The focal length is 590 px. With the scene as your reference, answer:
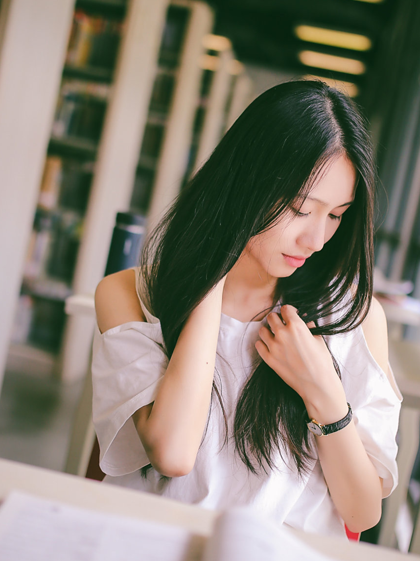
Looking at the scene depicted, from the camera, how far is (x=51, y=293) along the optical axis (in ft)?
10.5

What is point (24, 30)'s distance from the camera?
201 centimetres

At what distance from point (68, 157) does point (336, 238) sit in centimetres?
247

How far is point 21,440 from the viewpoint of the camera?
2.42m

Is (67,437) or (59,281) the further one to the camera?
(59,281)

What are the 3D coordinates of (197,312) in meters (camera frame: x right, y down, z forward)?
(-0.02, 0.05, 0.97)

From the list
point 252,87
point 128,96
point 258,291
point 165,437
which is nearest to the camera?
point 165,437

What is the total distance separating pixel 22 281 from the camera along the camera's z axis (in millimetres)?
3227

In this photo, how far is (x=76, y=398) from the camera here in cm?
303

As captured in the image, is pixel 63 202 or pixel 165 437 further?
pixel 63 202

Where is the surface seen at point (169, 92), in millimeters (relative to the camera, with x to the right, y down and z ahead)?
(-283, -1305, 4083)

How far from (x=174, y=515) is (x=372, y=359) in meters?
0.51

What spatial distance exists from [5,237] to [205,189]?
4.75ft

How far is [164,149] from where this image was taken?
157 inches

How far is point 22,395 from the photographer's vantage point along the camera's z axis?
2.90 meters

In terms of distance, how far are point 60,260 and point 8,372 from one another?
66cm

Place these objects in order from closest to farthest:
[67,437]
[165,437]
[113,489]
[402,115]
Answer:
[113,489], [165,437], [67,437], [402,115]

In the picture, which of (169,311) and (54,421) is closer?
(169,311)

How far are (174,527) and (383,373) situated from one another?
542mm

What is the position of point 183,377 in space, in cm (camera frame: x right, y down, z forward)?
(-4, 15, 90)

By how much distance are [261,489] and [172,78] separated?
3601 millimetres

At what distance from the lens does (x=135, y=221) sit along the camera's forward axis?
1.68m

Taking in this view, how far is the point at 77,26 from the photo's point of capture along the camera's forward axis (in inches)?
117
